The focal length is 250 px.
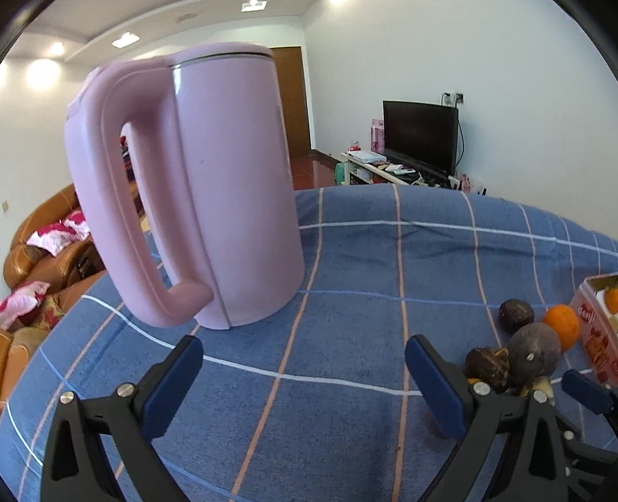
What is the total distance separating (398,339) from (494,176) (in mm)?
1452

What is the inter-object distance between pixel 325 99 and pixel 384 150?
1834mm

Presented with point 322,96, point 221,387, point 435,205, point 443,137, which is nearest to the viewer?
point 221,387

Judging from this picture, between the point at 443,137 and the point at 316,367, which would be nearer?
the point at 316,367

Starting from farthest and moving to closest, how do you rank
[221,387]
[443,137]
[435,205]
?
[443,137], [435,205], [221,387]

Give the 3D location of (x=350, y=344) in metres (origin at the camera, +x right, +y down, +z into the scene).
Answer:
(0.031, 0.070, 0.172)

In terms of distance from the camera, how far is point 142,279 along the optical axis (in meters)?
0.10

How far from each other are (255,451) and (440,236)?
0.836ft

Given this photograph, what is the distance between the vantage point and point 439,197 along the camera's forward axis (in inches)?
9.89

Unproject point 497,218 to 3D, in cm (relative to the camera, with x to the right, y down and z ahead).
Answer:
(22.3, -4.3, 22.5)

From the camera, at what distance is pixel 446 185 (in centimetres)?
126.7

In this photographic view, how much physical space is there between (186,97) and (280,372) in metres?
0.18

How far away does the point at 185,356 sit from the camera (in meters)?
0.08

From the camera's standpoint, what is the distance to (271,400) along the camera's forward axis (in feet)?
0.45

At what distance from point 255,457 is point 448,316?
7.27 inches

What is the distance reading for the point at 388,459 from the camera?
97mm

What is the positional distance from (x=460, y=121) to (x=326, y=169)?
2.28 m

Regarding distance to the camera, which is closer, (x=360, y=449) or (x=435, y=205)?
(x=360, y=449)

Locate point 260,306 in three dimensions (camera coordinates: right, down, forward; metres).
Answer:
(-0.041, 0.046, 0.198)

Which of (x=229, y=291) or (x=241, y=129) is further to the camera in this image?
(x=229, y=291)

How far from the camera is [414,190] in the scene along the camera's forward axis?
0.865 ft

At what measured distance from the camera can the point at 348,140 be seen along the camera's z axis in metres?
2.81

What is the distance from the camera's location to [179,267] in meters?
0.16
